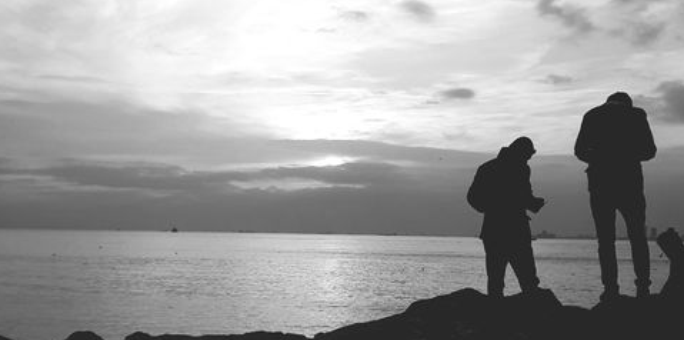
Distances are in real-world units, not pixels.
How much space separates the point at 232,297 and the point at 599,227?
194 ft

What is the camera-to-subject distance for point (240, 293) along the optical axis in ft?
234

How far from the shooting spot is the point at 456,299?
1039 centimetres

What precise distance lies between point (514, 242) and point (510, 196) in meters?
0.70

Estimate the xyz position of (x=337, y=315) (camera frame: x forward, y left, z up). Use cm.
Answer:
(5352, 32, -1101)

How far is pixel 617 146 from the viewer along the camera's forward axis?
1004 centimetres

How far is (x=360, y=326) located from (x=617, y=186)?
418 cm

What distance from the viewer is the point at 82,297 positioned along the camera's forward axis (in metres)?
64.7

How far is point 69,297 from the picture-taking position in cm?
6468

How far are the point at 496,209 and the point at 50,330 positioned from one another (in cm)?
4151

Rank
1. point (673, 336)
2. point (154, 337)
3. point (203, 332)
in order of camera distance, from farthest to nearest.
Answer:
1. point (203, 332)
2. point (154, 337)
3. point (673, 336)

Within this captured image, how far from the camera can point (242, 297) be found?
66.9 meters

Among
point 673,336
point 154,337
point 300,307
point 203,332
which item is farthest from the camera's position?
point 300,307

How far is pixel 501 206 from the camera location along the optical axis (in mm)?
10780

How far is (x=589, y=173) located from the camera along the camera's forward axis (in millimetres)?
10317

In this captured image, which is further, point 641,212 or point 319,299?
point 319,299

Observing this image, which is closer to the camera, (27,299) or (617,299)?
(617,299)

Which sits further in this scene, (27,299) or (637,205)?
(27,299)

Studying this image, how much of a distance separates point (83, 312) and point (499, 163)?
50.4 metres

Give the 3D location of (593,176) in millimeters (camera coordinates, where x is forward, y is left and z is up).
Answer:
(10223, -3650, -94)

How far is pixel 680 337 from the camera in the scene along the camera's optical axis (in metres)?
8.71

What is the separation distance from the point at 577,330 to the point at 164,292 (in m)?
65.7

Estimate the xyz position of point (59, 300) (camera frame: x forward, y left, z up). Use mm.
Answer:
(62706, 25153, -11627)
